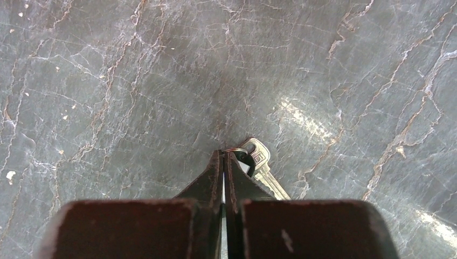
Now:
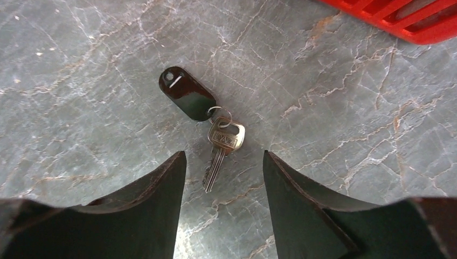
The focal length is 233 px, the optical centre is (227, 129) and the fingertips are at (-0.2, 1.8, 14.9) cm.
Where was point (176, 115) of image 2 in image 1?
[221, 110]
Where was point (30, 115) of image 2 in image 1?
[90, 176]
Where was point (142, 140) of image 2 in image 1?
[201, 150]
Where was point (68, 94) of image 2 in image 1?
[111, 141]
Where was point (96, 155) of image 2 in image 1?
[166, 184]
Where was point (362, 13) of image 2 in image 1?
out of view
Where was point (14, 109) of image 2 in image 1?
[73, 178]
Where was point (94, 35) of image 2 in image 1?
[103, 73]
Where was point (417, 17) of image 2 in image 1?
out of view
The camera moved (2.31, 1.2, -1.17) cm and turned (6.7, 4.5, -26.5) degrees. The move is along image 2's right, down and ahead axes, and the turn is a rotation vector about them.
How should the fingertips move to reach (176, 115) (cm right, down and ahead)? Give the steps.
Match in image 1: (221, 110)
Lens distortion: small
Without the rotation = (221, 110) rotated by (-6.7, -4.5, 26.5) degrees = (206, 131)
Disparity in x = 206 - 176 = 30 px
Pixels from centre = 206 - 227 = -21 px
Depth = (focal length * move right - pixels from centre * move ahead) / disparity = (233 * 2.31 - (-21) * (-1.17)) / 30 = (538.23 - 24.57) / 30 = 513.66 / 30 = 17.1 cm
Right of the camera = (x - centre x) * depth / focal length = (176 - 227) * 17.1 / 233 = -3.7 cm
Down from the camera = (y - centre y) * depth / focal length = (115 - 129) * 17.1 / 233 = -1.0 cm
From the fingertips = (right, down, depth) - fingertips = (-3.7, -1.0, 17.1) - (-0.2, 1.8, 14.9) = (-3.5, -2.8, 2.2) cm
Would closing now pinch that exact spot? no
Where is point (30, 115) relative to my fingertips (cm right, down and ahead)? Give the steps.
Match in image 1: (90, 176)
Lens distortion: small
Without the rotation = (90, 176) rotated by (-6.7, -4.5, 26.5) degrees = (49, 131)
Disparity in x = 49 - 30 = 19 px
Pixels from centre = 49 - 227 = -178 px
Depth = (focal length * move right - pixels from centre * move ahead) / disparity = (233 * 2.31 - (-178) * (-1.17)) / 19 = (538.23 - 208.26) / 19 = 329.97 / 19 = 17.4 cm
Right of the camera ~ -14.9 cm
Down from the camera ~ -1.1 cm
From the fingertips = (right, down, depth) - fingertips = (-14.9, -1.1, 17.4) - (-0.2, 1.8, 14.9) = (-14.7, -2.9, 2.5) cm
Would closing now pinch that exact spot? no
